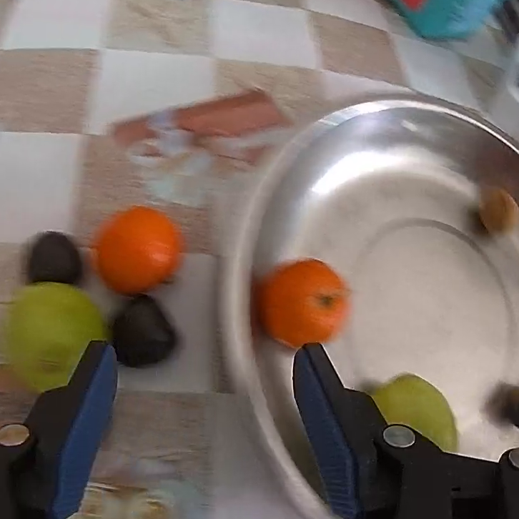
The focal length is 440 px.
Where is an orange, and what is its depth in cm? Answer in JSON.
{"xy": [139, 246], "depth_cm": 16.2}
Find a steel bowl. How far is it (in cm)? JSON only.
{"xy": [373, 191], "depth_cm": 21.9}
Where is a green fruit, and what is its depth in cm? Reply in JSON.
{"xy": [409, 401], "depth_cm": 15.4}
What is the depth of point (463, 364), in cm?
19.0
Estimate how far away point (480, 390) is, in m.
0.184
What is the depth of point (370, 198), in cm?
21.8
